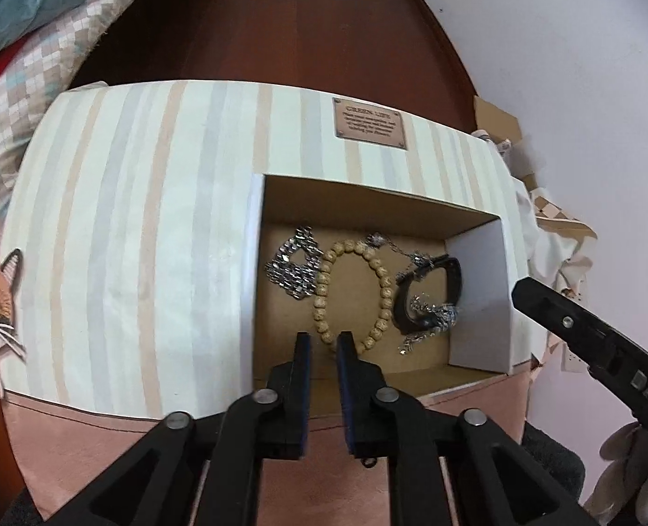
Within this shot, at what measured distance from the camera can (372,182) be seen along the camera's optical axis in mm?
240

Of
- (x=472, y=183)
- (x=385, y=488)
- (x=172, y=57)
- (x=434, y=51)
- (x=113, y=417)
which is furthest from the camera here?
(x=434, y=51)

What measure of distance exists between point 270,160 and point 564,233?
744 mm

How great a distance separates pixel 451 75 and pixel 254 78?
3.017 feet

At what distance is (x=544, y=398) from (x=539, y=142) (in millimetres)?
842

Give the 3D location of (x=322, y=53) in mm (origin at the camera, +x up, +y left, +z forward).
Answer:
(750, 2, 825)

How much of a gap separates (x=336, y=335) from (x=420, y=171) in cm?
17.5

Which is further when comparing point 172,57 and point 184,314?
point 172,57

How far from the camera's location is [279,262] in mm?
202

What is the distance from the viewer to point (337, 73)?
0.823 metres

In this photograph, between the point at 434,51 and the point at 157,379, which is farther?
the point at 434,51

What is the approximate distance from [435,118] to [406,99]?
5.35 inches

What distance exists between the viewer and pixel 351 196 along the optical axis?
16.5 centimetres

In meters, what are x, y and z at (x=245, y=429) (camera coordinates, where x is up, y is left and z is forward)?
(-0.044, 0.020, 0.064)

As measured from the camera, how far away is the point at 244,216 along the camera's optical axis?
8.02 inches

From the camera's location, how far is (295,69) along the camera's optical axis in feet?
2.548

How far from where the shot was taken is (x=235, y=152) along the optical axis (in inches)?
8.26

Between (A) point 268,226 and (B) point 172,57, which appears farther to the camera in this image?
(B) point 172,57

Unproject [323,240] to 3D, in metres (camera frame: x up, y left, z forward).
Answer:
(0.017, 0.000, 0.214)

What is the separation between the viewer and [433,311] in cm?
20.8

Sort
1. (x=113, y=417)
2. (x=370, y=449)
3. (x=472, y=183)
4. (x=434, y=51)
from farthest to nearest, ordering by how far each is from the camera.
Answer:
1. (x=434, y=51)
2. (x=472, y=183)
3. (x=113, y=417)
4. (x=370, y=449)

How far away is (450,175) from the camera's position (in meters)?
0.271
